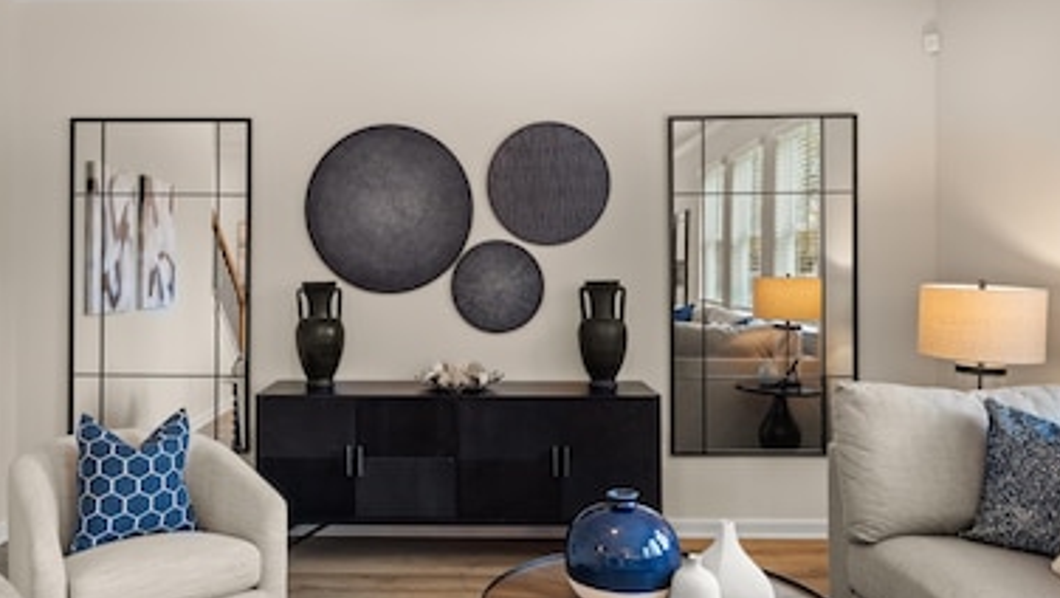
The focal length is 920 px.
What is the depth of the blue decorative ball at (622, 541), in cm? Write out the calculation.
Opposite edges: (563, 550), (681, 550)
Actual size ≈ 27.3 cm
Size in pixels = 681 - 563 = 118 px
Depth = focal length * actual size / size in pixels = 920 * 27.3 / 118 = 212.8 cm
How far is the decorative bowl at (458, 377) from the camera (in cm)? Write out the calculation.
Opposite edges: (422, 377), (504, 377)
Actual size ≈ 37.0 cm
Size in pixels = 504 - 422 = 82 px
Depth = focal length * actual size / size in pixels = 920 * 37.0 / 82 = 415.1 cm
